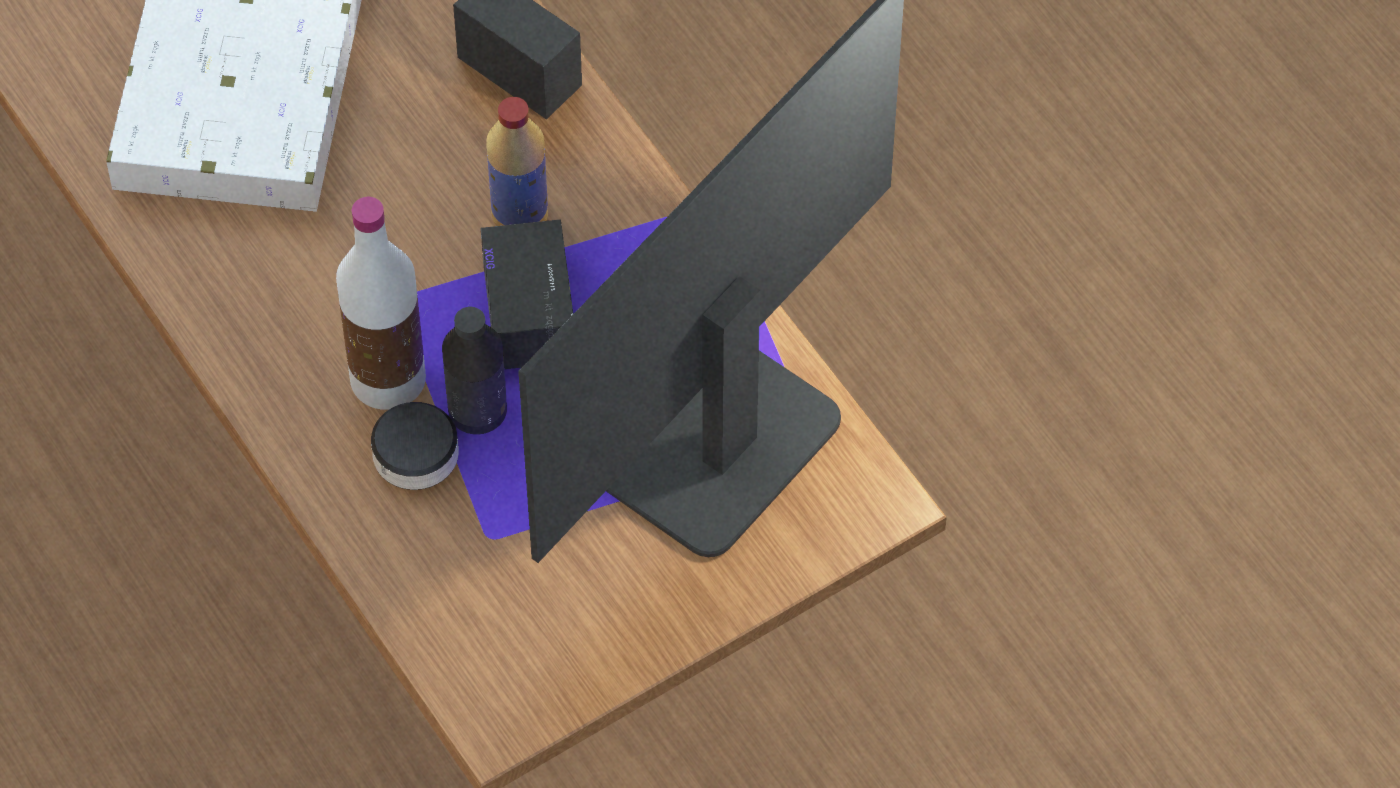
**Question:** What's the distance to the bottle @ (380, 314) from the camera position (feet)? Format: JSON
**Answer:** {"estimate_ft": 13.2}

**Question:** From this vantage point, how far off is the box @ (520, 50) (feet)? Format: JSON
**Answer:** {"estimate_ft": 14.1}

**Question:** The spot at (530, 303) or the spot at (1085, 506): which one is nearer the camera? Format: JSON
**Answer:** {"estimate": "spot at (530, 303)"}

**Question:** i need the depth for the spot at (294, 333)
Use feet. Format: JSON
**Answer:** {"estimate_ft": 13.8}

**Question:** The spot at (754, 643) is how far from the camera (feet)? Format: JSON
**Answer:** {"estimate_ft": 15.8}

